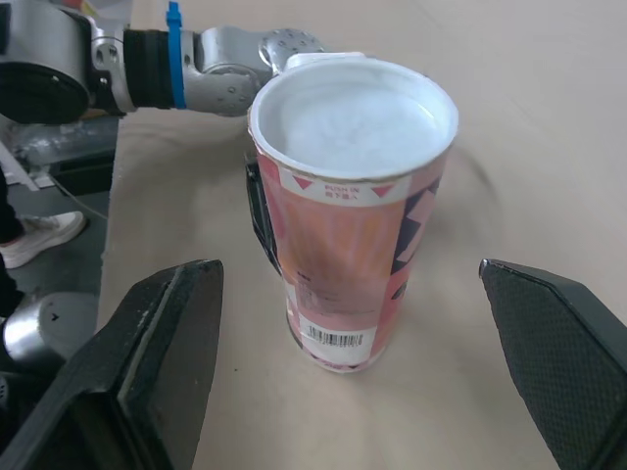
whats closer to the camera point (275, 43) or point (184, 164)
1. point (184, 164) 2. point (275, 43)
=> 2
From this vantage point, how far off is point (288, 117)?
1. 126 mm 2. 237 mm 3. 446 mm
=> 1
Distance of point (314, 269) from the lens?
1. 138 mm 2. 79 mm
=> 1
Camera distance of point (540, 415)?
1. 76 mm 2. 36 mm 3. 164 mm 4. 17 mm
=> 1
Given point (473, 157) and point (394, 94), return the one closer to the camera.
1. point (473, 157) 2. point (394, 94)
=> 2
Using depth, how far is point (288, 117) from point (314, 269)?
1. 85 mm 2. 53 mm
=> 2
